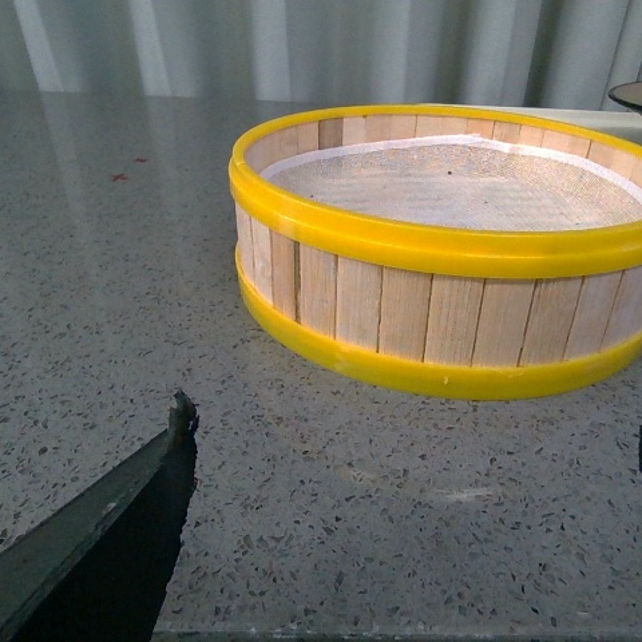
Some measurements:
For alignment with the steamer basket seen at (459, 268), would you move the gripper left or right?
Right

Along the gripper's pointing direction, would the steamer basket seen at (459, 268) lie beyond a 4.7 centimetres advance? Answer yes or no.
Yes

